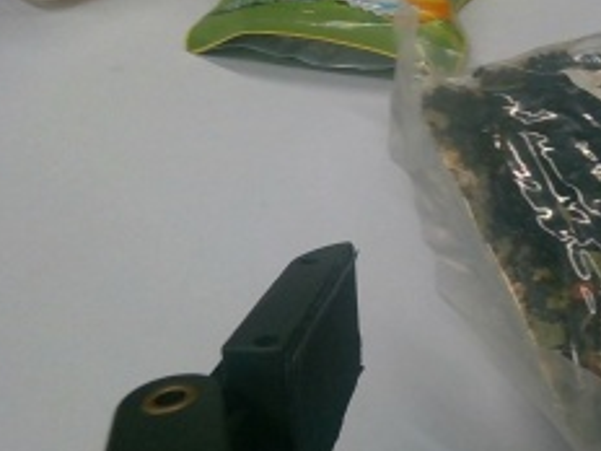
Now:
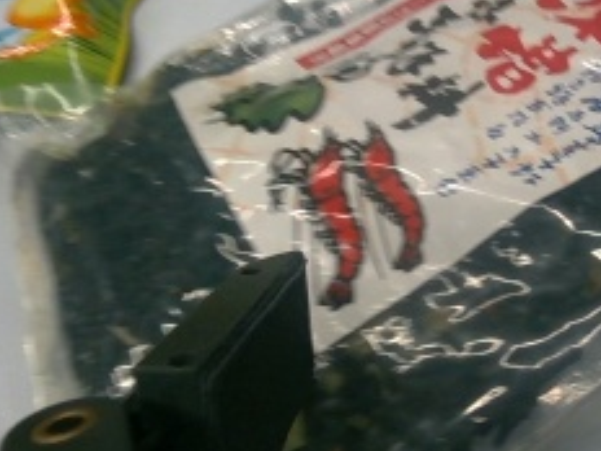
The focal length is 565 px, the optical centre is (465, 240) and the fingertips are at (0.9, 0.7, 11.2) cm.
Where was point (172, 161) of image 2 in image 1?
[583, 114]
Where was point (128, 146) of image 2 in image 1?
[542, 97]
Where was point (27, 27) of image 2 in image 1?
[415, 5]
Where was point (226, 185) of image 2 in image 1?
out of view
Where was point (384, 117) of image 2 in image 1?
out of view
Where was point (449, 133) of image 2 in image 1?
out of view
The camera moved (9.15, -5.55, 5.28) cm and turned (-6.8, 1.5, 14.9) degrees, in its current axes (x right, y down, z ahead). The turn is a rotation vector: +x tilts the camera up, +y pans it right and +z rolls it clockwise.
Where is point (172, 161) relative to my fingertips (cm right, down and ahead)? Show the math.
Match in image 1: (583, 114)
Lens distortion: small
Without the rotation = (583, 114) rotated by (6.8, -1.5, -14.9) degrees = (526, 17)
Shift in x = 526 - 172 = 354 px
Pixels from centre = 526 - 465 = 61 px
Depth = (focal length × move right - pixels from centre × move ahead) / shift = (565 × 9.15 - 61 × 5.28) / 354 = (5169.75 - 322.08) / 354 = 4847.67 / 354 = 13.7 cm
Right of the camera = (x - centre x) × depth / focal length = (172 - 465) × 13.7 / 565 = -7.1 cm
Down from the camera = (y - centre y) × depth / focal length = (161 - 240) × 13.7 / 565 = -1.9 cm
From the fingertips = (right, down, depth) - fingertips = (-7.1, -1.9, 13.7) - (0.9, 0.7, 11.2) = (-8.0, -2.6, 2.5) cm
Would closing now pinch that exact spot? no
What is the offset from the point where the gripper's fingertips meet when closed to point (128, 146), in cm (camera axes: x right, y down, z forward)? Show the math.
Match in image 1: (542, 97)
Lens distortion: small
Without the rotation = (542, 97) rotated by (6.8, -1.5, -14.9) degrees = (480, 10)
Shift in x = 480 - 128 = 352 px
Pixels from centre = 480 - 465 = 15 px
Depth = (focal length × move right - pixels from centre × move ahead) / shift = (565 × 9.15 - 15 × 5.28) / 352 = (5169.75 - 79.2) / 352 = 5090.55 / 352 = 14.5 cm
Right of the camera = (x - centre x) × depth / focal length = (128 - 465) × 14.5 / 565 = -8.6 cm
Down from the camera = (y - centre y) × depth / focal length = (146 - 240) × 14.5 / 565 = -2.4 cm
From the fingertips = (right, down, depth) - fingertips = (-8.6, -2.4, 14.5) - (0.9, 0.7, 11.2) = (-9.5, -3.1, 3.3) cm
Would closing now pinch that exact spot? no
